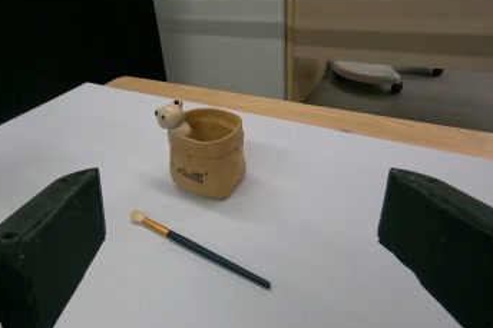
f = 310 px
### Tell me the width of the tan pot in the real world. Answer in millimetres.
74

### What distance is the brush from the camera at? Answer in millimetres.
321

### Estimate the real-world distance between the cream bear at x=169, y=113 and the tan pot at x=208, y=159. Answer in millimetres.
58

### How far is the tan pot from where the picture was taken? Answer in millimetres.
304

